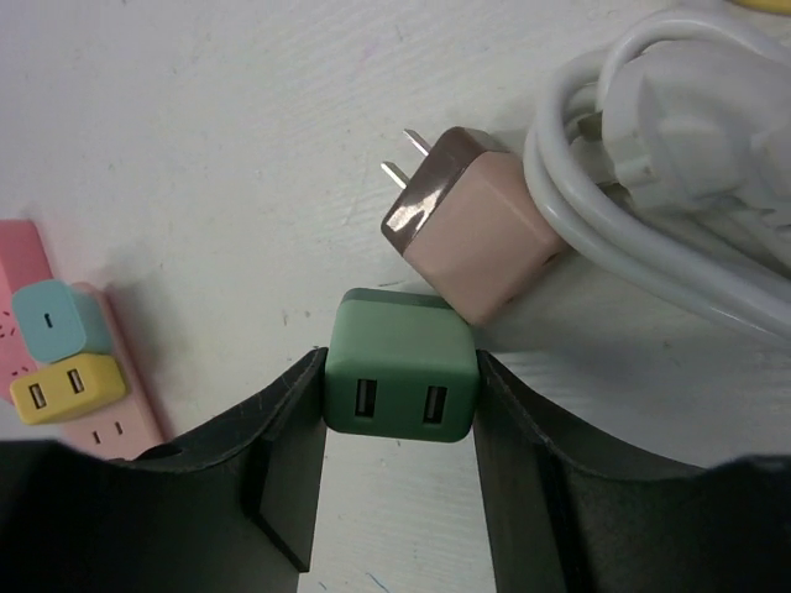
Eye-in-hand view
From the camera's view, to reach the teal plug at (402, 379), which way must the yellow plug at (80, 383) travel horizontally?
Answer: right
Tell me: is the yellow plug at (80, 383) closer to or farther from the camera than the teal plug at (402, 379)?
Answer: farther
